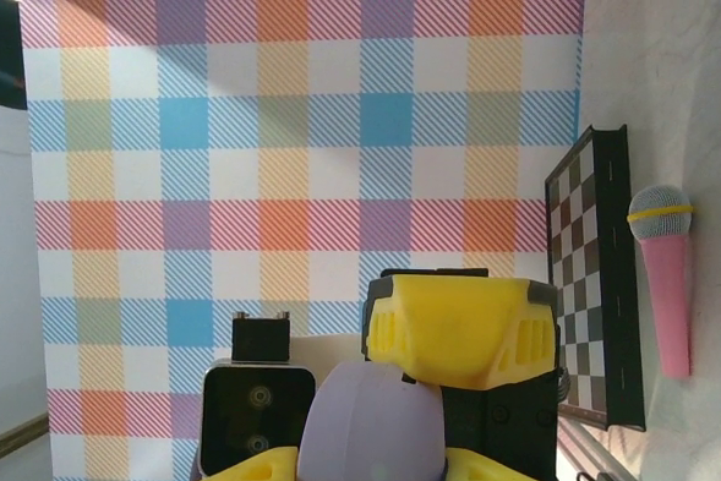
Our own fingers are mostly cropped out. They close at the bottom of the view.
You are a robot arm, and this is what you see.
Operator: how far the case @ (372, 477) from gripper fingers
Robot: 1.7 cm
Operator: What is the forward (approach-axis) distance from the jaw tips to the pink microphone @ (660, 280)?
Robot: 33.6 cm
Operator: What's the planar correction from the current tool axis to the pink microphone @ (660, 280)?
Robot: 27.5 cm right and 11.0 cm down
